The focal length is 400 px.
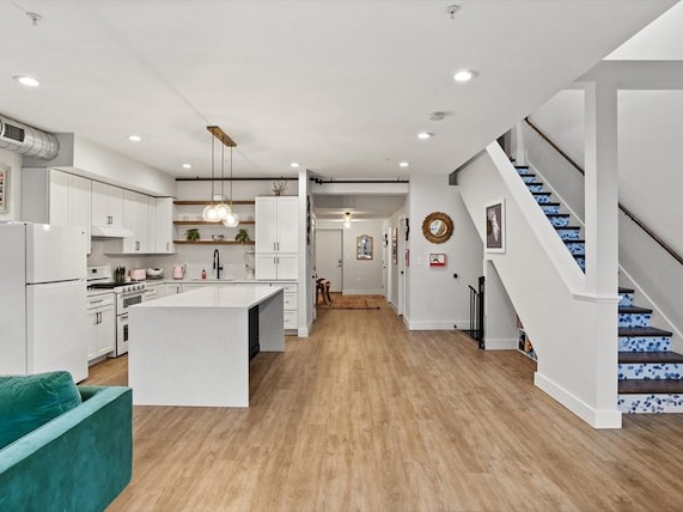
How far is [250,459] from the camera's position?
253 cm

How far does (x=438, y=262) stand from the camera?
6.65 metres

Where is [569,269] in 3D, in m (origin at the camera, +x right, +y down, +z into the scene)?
(1.99, 0.12, 3.46)

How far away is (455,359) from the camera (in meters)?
4.93

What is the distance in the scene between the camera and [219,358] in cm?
347

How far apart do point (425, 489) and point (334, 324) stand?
5.14 meters

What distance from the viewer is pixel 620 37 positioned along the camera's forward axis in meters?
2.37

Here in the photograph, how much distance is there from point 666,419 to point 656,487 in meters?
1.22

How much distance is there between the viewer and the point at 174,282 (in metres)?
6.33

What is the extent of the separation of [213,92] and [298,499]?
9.60ft

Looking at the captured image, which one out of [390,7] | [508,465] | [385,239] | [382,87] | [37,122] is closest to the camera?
[390,7]

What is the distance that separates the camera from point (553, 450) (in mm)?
2658

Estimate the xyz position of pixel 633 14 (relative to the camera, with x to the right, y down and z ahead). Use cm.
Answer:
(156, -129, 213)

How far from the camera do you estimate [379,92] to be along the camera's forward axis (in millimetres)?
3186

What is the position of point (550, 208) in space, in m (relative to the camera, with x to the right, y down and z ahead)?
(2.67, -0.60, 5.07)

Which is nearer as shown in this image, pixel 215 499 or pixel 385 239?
pixel 215 499

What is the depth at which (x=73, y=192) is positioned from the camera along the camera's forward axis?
4.67 metres

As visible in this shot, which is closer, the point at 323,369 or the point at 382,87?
the point at 382,87

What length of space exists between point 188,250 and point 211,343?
3.89 meters

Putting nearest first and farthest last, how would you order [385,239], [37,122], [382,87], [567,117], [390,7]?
[390,7]
[382,87]
[37,122]
[567,117]
[385,239]

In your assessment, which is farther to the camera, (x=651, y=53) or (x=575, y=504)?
(x=651, y=53)

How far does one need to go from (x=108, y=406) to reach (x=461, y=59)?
9.23ft

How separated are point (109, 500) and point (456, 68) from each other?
315cm
